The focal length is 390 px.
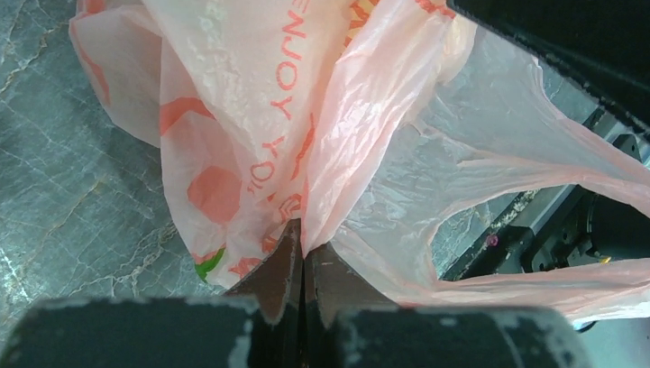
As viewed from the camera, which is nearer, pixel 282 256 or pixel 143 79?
pixel 282 256

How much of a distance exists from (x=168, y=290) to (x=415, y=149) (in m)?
0.162

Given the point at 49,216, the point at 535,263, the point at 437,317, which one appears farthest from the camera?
the point at 535,263

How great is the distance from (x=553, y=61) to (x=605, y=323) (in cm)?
41.5

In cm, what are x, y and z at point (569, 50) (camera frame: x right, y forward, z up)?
(5.6, 9.1, 3.1)

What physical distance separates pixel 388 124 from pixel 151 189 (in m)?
0.114

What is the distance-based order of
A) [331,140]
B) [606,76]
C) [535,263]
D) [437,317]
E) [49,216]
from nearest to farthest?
[437,317] → [606,76] → [331,140] → [49,216] → [535,263]

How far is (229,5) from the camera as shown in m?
0.106

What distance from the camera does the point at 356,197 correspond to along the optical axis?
0.384ft

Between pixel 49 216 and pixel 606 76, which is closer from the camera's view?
pixel 606 76

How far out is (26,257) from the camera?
0.150m

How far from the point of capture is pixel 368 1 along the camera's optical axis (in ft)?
0.381

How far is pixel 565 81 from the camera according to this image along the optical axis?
342mm

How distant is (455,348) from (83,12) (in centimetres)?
18.3

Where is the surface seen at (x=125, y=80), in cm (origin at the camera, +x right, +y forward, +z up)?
(-8.2, 15.6, 4.2)

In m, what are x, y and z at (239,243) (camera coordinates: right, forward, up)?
(-0.030, 0.137, -0.021)

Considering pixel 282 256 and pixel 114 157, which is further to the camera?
pixel 114 157

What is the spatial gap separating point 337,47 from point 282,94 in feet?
0.071

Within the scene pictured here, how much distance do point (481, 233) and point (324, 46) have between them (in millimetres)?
235

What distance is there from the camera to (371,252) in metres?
0.237

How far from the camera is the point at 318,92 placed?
4.47 inches

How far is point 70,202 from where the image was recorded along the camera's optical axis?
0.157m

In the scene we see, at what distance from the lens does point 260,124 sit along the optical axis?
0.366 ft
